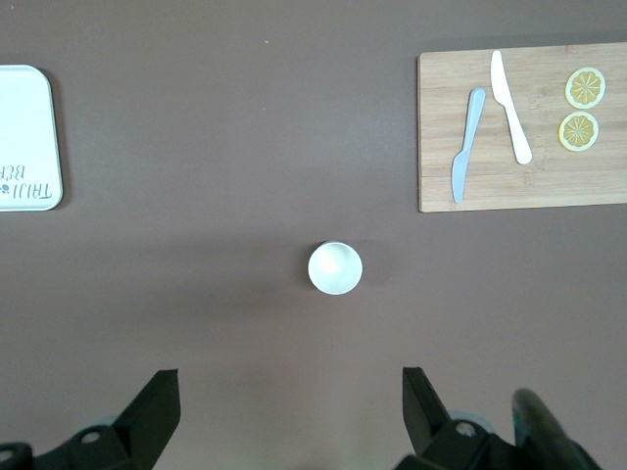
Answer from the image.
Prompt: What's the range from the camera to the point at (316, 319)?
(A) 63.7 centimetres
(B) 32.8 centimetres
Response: (A)

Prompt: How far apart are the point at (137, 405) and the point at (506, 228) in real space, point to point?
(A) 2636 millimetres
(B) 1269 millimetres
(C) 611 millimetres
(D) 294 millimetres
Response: (C)

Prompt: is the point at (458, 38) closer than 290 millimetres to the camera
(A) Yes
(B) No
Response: (B)

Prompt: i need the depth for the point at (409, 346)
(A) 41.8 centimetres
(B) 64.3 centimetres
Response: (B)

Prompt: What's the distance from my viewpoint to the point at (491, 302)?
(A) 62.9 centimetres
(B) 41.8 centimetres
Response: (A)

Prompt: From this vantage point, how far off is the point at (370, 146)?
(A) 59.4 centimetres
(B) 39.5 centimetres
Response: (A)

